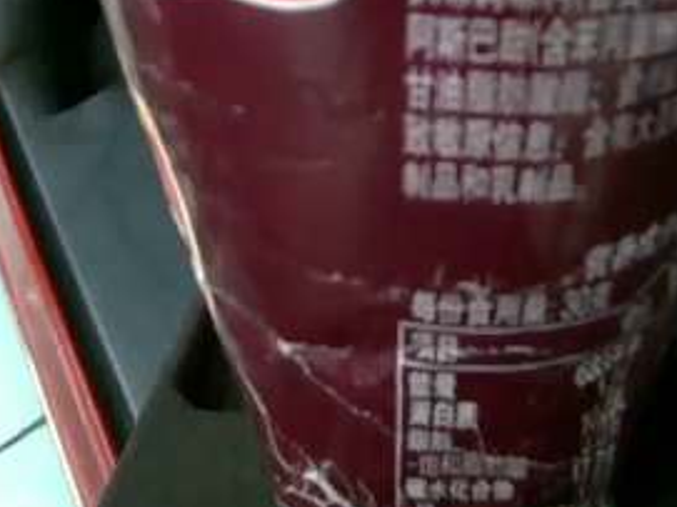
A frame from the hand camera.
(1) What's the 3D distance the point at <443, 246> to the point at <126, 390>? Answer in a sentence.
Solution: The estimated distance from the point at <126, 390> to the point at <443, 246> is 9.6 inches.
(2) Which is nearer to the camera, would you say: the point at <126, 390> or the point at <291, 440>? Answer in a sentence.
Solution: In this photo, of the point at <126, 390> and the point at <291, 440>, the one closer to the camera is the point at <291, 440>.
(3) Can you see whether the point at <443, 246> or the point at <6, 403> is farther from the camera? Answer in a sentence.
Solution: Checking the point at <443, 246> against the point at <6, 403>, the farther from the camera turns out to be the point at <6, 403>.
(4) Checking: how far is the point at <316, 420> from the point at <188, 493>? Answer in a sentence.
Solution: The distance from the point at <316, 420> to the point at <188, 493> is 0.9 inches.
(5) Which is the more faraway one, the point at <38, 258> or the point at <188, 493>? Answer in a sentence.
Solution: Comparing the point at <38, 258> with the point at <188, 493>, the object at greater depth is the point at <38, 258>.
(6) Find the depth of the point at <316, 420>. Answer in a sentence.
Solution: The z-distance from the camera to the point at <316, 420> is 2.5 inches.
